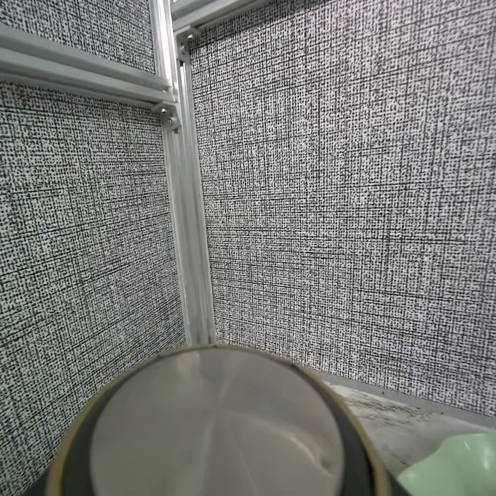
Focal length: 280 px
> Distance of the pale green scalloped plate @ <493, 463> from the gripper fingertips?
254 mm
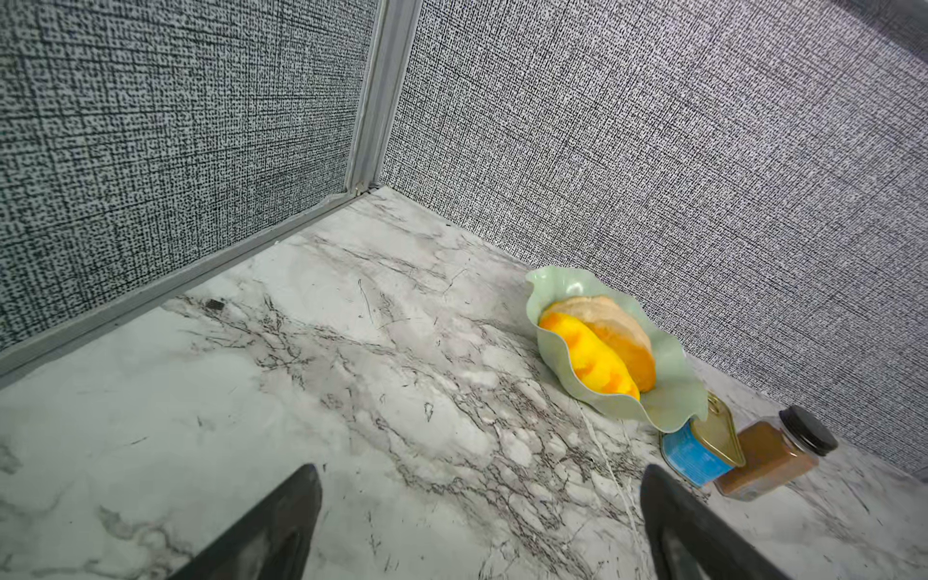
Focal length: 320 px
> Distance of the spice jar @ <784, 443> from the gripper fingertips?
366 mm
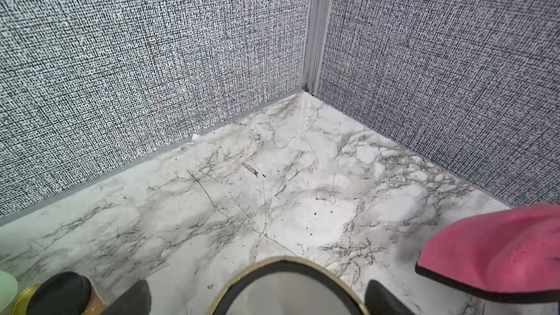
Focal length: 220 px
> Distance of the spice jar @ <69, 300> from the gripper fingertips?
186 mm
